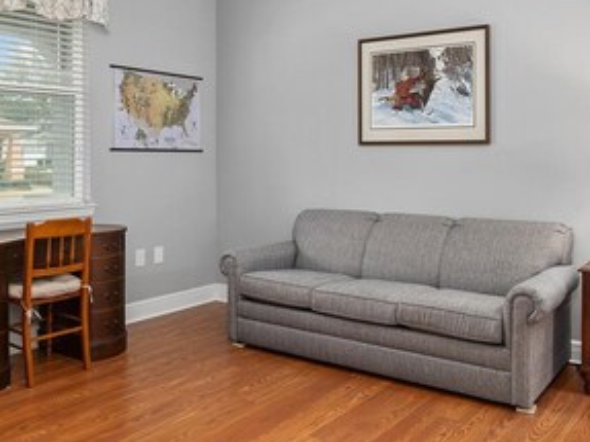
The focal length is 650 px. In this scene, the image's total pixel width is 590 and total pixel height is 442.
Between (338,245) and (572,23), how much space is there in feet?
6.57

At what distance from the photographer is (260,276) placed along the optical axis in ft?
13.3

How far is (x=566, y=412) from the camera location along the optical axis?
3.09 m

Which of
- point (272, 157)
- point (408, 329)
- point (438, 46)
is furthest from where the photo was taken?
point (272, 157)

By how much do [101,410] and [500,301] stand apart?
201 cm

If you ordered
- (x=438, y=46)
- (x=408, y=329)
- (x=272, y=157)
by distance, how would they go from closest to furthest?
1. (x=408, y=329)
2. (x=438, y=46)
3. (x=272, y=157)

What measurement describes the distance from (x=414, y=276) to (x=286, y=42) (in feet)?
6.75

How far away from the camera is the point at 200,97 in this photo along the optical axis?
5158 millimetres

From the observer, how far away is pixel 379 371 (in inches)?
140

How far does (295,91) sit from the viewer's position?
4834 mm

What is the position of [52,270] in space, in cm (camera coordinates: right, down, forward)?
(-129, 25, 359)

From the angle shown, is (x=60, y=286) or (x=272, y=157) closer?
(x=60, y=286)

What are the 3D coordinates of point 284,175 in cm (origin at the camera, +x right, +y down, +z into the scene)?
(-7, -36, 496)

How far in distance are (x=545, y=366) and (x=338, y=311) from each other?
3.63ft

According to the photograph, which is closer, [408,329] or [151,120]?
[408,329]

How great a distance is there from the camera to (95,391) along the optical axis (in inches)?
137

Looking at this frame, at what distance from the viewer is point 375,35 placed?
437cm

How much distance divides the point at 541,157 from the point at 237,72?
2.52 metres

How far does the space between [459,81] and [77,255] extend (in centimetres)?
252

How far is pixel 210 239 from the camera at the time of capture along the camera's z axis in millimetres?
5375

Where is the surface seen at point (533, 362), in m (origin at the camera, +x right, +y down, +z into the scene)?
(1.14, 0.66, 3.10)

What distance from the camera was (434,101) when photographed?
4.12 metres

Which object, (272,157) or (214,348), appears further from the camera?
(272,157)
